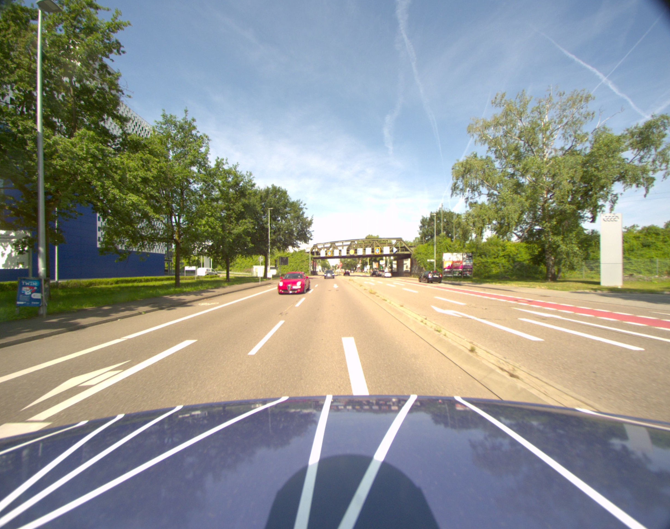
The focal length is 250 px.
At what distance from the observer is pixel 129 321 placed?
857 cm

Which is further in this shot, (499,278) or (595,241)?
(499,278)

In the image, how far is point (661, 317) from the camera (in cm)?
958

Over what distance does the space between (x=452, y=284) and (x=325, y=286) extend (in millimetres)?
15194

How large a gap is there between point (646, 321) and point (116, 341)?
16077 millimetres

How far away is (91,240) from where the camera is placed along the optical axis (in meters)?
35.2

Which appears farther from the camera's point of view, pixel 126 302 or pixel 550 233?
pixel 550 233

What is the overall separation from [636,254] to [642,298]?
85.5ft

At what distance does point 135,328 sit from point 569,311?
15944 mm

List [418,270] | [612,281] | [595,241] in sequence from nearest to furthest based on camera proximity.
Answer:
[612,281], [595,241], [418,270]

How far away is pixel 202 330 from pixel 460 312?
350 inches

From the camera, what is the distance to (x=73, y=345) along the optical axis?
19.0ft

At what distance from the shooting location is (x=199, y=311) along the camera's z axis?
10.5m

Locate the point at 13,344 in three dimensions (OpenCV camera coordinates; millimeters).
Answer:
(-7417, 1853, 5547)

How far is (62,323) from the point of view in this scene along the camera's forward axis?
755cm

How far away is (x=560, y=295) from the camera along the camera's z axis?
54.3ft

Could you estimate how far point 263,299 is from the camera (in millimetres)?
14221

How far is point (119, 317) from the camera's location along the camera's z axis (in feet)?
28.2

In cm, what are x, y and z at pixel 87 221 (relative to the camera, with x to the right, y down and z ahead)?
(-3498, -610, 3471)

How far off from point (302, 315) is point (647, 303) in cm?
1685

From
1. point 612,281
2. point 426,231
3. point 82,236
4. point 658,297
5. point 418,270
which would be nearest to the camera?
point 658,297

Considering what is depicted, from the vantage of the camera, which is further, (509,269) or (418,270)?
(418,270)

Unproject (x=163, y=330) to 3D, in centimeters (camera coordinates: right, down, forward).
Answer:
(-495, 192, 704)
